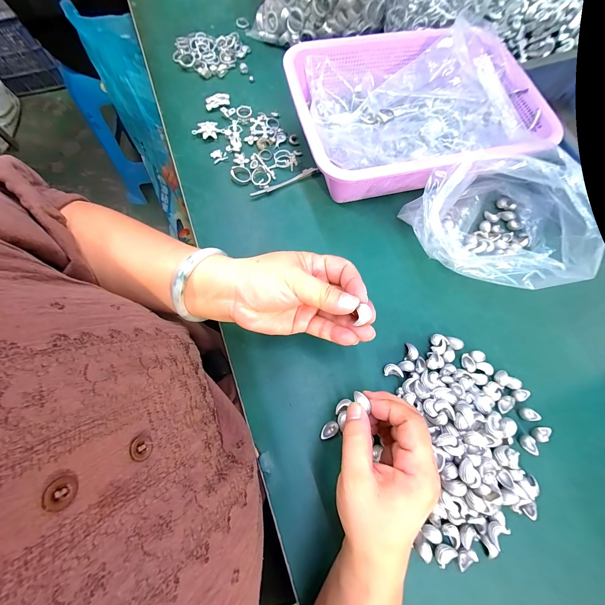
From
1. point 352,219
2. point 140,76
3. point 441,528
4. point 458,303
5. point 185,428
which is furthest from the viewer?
point 140,76

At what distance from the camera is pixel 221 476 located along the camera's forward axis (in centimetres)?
17.8

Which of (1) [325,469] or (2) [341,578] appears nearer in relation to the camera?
(2) [341,578]

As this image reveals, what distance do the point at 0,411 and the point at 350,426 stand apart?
0.20 meters

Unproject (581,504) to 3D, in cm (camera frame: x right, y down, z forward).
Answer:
(27.2, 19.7, 26.3)

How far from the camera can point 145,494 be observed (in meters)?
0.14

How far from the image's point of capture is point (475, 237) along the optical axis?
34.8 cm

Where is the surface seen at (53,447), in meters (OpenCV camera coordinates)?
(-0.113, 0.066, 0.123)

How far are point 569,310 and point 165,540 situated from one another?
45.1cm

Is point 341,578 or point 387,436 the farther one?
point 387,436

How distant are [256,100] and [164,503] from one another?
50.5 cm

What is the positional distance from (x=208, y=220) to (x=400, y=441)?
31.8 centimetres

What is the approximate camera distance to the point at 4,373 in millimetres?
122

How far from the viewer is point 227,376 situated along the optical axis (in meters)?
0.31

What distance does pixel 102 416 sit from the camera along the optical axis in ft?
0.46

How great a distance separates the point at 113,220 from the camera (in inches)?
9.69

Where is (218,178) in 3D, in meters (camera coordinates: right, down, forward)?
(-0.114, -0.168, 0.365)

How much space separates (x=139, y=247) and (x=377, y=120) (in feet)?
1.13

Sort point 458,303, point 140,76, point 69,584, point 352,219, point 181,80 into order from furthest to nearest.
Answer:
1. point 140,76
2. point 181,80
3. point 352,219
4. point 458,303
5. point 69,584

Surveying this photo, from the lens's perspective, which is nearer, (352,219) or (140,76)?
(352,219)

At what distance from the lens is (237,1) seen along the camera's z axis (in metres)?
0.49

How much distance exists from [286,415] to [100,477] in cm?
17.0

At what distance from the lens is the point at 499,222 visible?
14.19 inches
